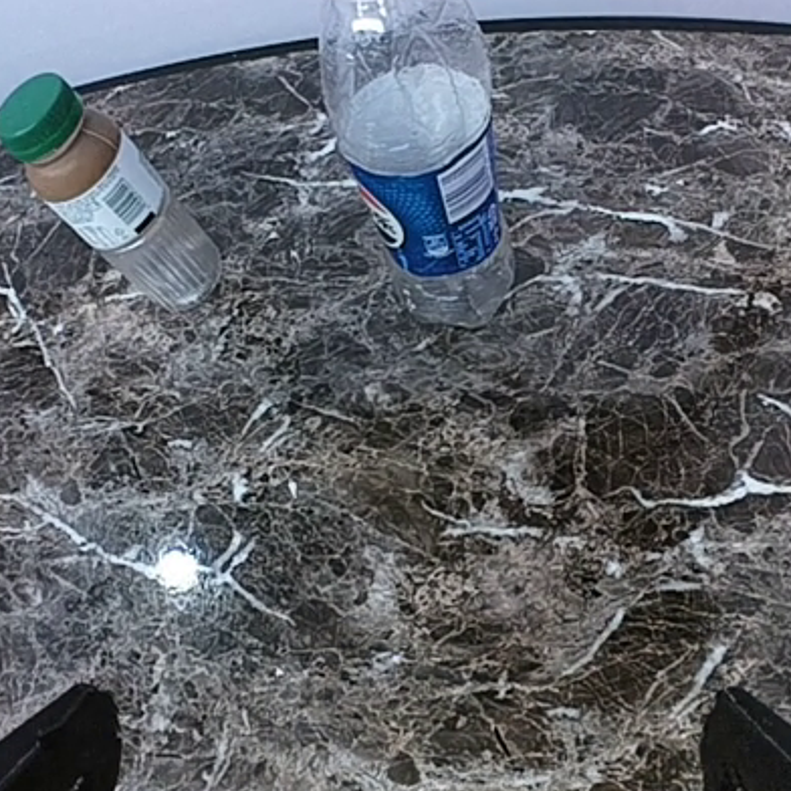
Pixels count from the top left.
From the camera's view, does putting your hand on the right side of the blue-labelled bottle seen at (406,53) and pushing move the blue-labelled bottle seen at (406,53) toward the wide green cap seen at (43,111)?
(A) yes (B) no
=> (A)
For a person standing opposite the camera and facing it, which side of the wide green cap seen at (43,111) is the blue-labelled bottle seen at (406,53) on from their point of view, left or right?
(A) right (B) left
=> (B)
